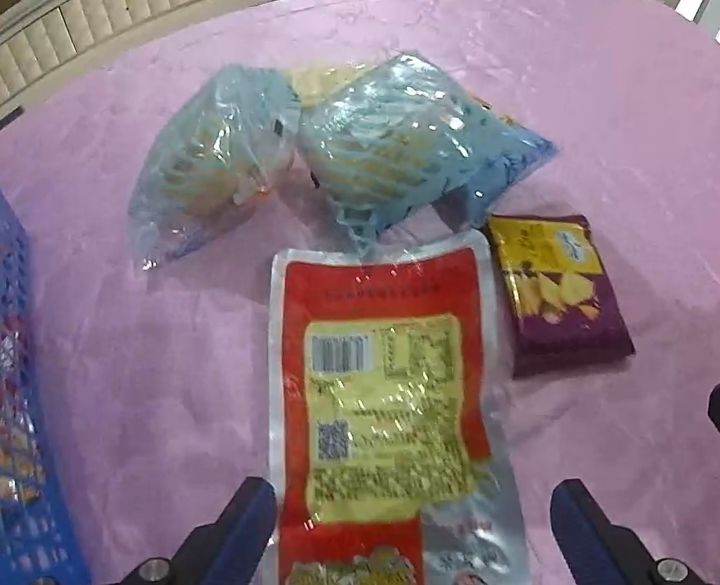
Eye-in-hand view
is the surface at 595,419 further away than 20 centimetres from cam no
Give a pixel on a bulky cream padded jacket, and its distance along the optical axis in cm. There isn't a bulky cream padded jacket in this view.
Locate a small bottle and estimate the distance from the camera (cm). The camera can't see the small bottle from here.
How far from the camera would you say the purple chips packet is? A rough figure will do. 15 centimetres
